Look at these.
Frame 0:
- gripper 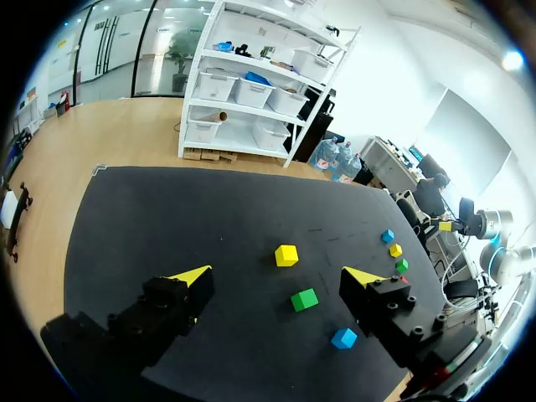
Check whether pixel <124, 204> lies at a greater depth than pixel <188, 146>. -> Nope
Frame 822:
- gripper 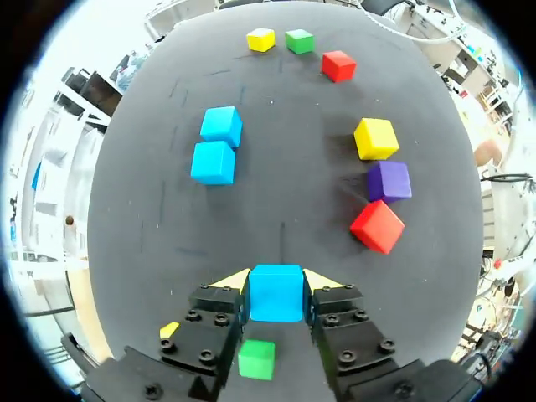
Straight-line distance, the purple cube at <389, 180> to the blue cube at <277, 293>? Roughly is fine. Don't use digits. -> Five inches
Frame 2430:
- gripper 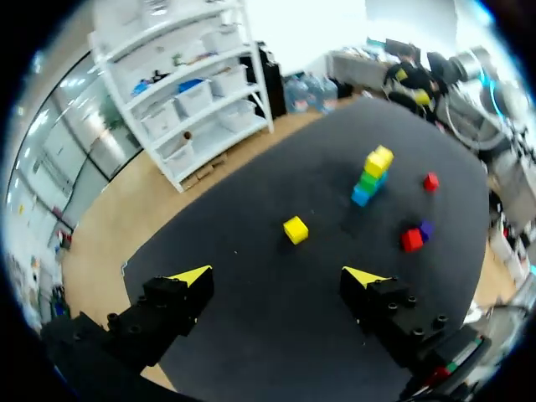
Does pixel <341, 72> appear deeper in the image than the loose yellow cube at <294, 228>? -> Yep
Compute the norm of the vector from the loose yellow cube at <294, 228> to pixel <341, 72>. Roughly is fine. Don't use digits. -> One hundred twenty-eight inches
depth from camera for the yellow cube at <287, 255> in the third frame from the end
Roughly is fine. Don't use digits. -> Twelve inches
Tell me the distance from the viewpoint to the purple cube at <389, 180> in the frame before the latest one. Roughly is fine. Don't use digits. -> Five inches
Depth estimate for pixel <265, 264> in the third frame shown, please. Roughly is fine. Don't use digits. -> Twelve inches
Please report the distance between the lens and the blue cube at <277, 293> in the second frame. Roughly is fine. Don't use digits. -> Four inches
